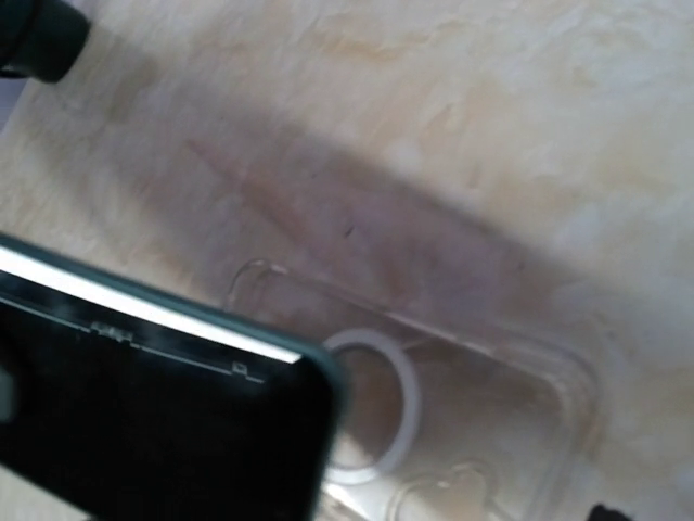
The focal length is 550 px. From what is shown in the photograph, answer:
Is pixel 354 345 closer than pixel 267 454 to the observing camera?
No

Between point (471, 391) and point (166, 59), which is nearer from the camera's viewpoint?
point (471, 391)

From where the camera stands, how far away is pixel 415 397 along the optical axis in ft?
0.594

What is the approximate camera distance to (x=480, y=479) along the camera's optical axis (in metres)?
0.160

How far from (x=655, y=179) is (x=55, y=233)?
0.393 m

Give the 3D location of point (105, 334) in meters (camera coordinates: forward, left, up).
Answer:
(0.130, 0.059, -0.018)

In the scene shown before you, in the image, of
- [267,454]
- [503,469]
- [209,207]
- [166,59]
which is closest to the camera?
[267,454]

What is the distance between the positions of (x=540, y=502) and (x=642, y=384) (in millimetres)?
44

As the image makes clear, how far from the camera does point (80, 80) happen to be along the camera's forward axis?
46.5cm

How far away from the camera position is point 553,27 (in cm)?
19.1

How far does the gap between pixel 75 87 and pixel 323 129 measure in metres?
0.339

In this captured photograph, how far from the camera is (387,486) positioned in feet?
0.580

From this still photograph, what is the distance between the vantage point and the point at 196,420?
0.124m

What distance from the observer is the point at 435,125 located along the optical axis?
21.1 centimetres

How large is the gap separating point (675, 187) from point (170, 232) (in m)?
0.242

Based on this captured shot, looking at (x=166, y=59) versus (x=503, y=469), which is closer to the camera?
(x=503, y=469)

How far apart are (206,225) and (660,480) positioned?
0.227 m

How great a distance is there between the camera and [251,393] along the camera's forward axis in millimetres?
120

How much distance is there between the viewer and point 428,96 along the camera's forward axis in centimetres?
21.7

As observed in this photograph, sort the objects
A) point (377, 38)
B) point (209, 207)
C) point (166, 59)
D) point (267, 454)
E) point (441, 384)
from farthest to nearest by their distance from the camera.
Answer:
point (166, 59) > point (209, 207) > point (377, 38) > point (441, 384) > point (267, 454)

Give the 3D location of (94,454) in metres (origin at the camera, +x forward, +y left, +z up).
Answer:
(0.135, 0.065, -0.051)

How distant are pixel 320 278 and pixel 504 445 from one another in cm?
9.8

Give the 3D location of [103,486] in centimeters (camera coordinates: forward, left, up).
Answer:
(13.5, 6.4, -6.0)
